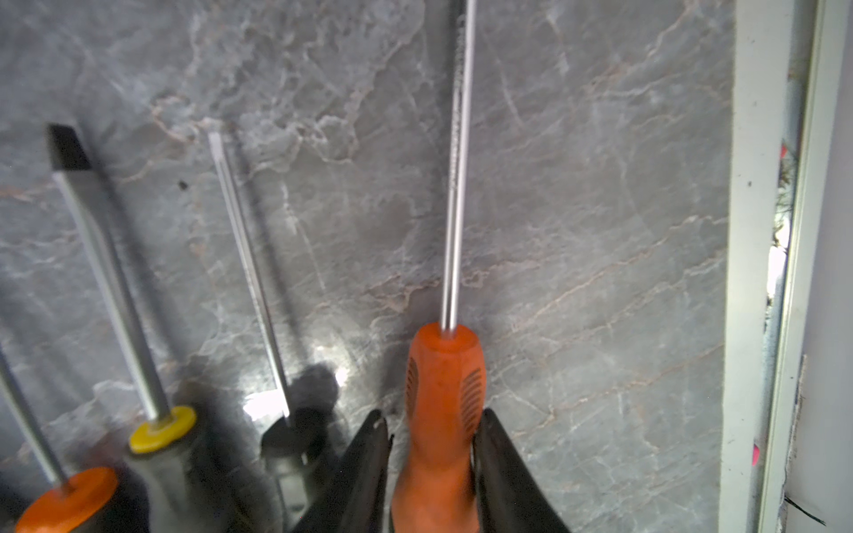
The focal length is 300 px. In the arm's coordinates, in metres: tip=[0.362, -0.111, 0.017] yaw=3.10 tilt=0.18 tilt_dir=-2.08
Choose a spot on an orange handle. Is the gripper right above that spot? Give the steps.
Orange handle: at (443, 369)
Where the gripper would land: (428, 431)
Gap right in the picture ≈ 0.003 m
Gap up in the picture ≈ 0.029 m
Picture right, in the arm's axes = (cos(yaw), sin(yaw)) = (cos(3.10), sin(3.10)) = (-0.999, 0.042)
Picture up, in the arm's axes = (-sin(yaw), cos(yaw)) = (-0.042, -0.999)
Move = gap right × picture right + gap up × picture up = 0.003 × (-0.999, 0.042) + 0.029 × (-0.042, -0.999) = (-0.004, -0.029) m
Goal = tip + move = (0.362, -0.111) + (-0.004, -0.029) = (0.358, -0.140) m
Length of the move = √((-0.004)² + (-0.029)²) = 0.029 m
Lined up (within 0.02 m)? 0.029 ≥ 0.02, so no
